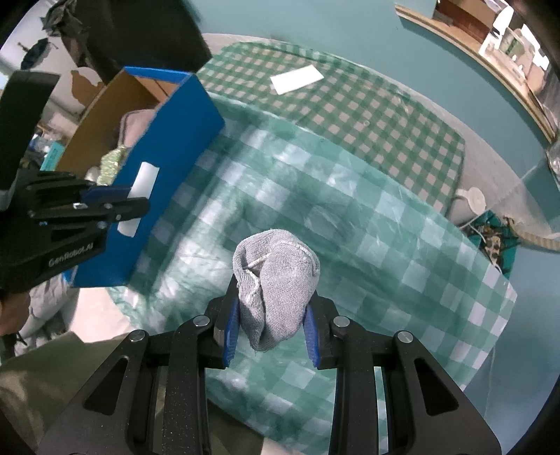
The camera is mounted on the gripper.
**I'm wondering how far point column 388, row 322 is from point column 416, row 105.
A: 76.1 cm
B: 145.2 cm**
A

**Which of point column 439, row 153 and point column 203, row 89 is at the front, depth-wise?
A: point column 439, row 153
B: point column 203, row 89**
B

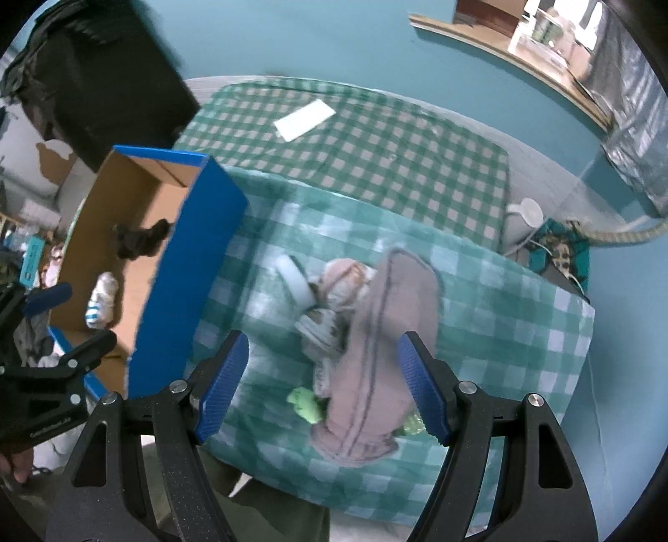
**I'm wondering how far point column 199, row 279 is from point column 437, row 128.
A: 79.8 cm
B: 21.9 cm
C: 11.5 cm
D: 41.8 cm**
A

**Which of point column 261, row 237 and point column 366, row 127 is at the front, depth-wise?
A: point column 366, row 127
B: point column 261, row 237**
B

